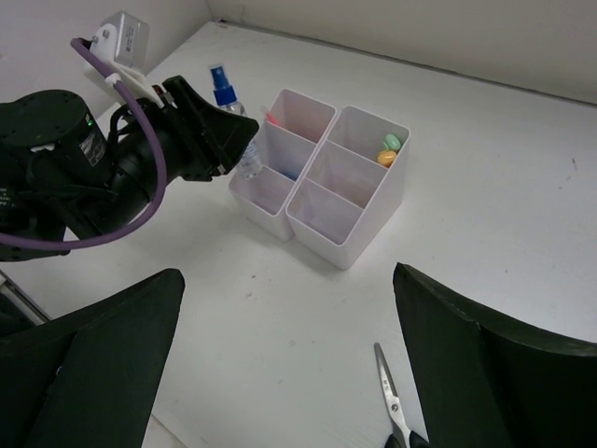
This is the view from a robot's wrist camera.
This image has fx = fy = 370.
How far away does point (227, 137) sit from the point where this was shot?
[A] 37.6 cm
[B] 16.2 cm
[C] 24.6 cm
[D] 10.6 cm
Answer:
A
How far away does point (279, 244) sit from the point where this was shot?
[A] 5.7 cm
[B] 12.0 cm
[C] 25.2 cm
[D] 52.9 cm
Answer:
D
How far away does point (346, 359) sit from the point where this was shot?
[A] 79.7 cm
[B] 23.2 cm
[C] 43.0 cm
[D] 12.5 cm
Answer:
C
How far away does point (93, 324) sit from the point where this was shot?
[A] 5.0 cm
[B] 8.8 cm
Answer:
B
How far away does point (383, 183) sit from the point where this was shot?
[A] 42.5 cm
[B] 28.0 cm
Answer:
A
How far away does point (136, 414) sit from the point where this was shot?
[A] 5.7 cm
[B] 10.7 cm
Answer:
B
